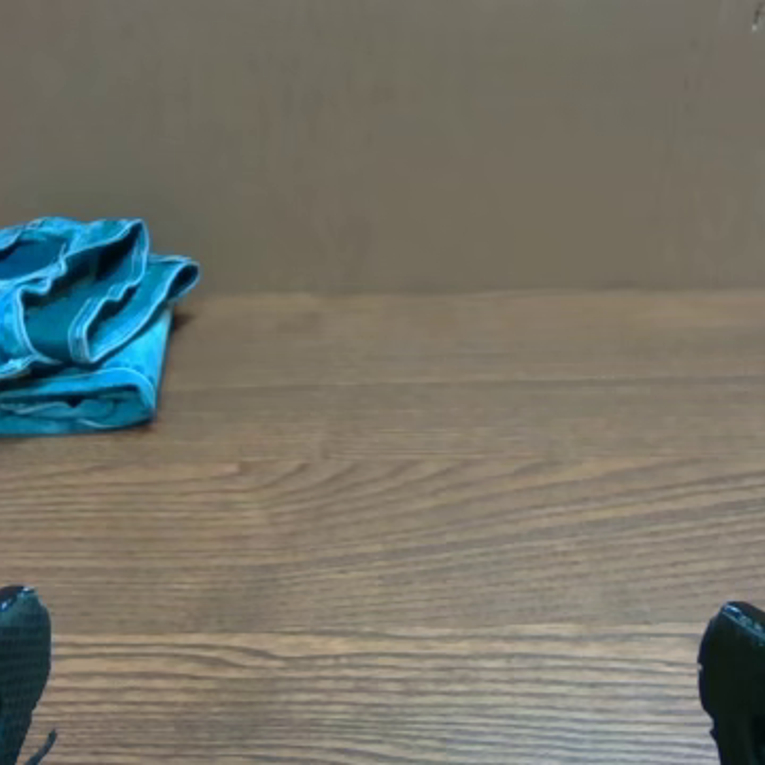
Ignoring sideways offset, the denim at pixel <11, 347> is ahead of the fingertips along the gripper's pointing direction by 0.297 m.
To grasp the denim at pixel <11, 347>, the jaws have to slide left.
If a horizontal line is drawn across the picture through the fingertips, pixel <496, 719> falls below it.
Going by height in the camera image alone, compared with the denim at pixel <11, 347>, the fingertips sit lower.
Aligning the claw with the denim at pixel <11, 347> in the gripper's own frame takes 0.215 m left and 0.084 m down.
